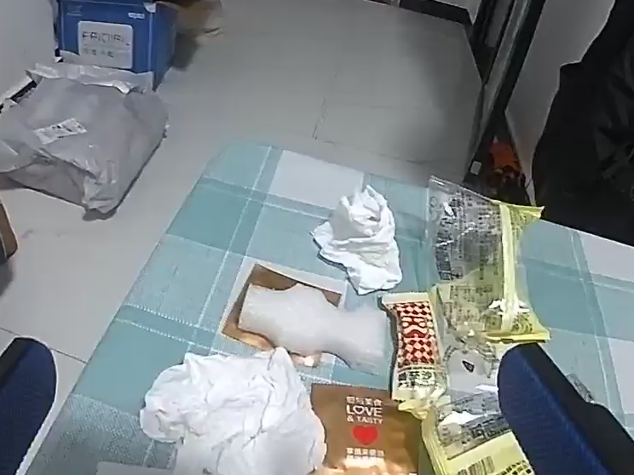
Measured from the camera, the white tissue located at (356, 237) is 0.363 meters away.
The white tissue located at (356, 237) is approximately 0.053 meters in width.
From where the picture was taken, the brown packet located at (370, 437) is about 0.271 meters away.
